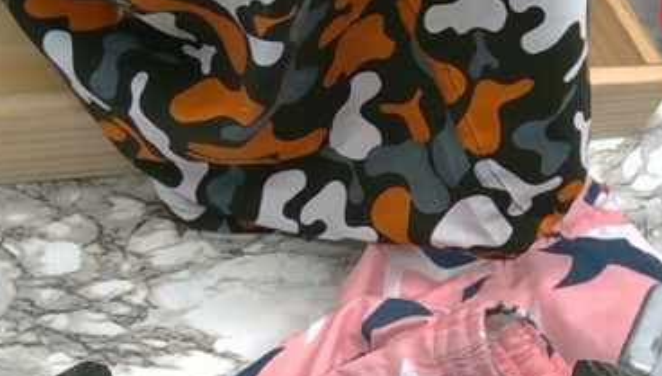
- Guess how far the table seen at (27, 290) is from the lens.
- 39.4 cm
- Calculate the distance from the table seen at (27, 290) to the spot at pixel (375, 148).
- 18.7 cm
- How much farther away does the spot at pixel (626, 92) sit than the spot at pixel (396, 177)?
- 12.2 cm
